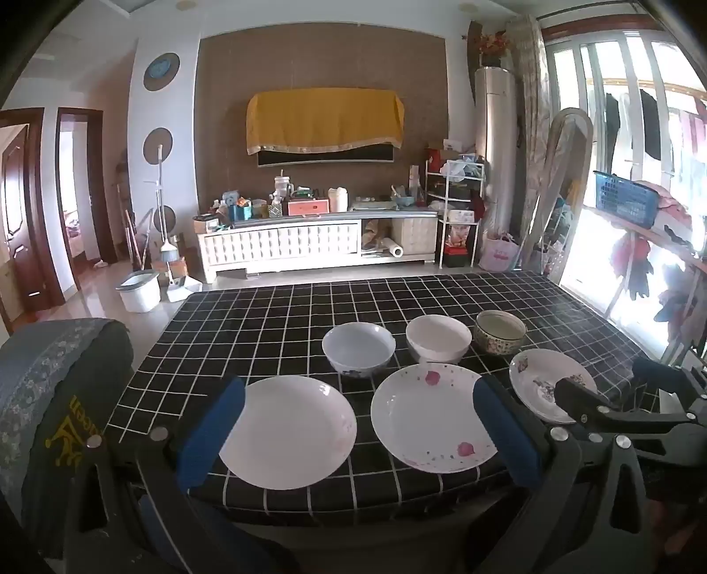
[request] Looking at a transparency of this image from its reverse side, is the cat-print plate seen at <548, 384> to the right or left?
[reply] left
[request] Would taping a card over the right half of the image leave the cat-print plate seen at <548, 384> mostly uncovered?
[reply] no
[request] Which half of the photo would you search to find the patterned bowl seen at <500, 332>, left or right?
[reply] right
